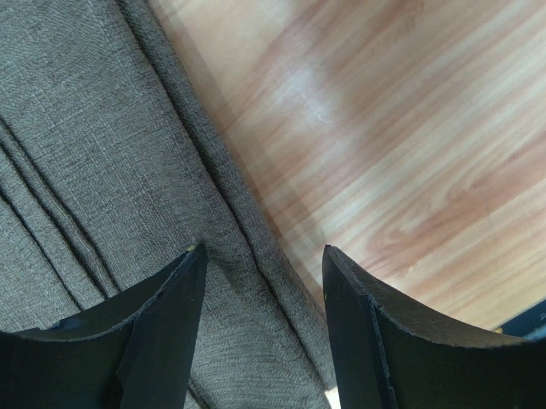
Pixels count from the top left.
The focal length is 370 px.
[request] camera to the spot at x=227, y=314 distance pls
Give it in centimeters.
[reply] 16.0 cm, roughly.
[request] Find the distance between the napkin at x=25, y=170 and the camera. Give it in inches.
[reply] 5.3 in.
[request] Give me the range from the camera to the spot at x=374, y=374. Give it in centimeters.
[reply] I'd estimate 7.8 cm.
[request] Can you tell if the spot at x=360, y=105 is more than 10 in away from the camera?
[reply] no
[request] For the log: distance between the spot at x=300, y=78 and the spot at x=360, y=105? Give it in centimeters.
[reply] 2.5 cm or so.
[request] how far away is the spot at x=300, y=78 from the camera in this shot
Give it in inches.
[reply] Approximately 5.3 in.
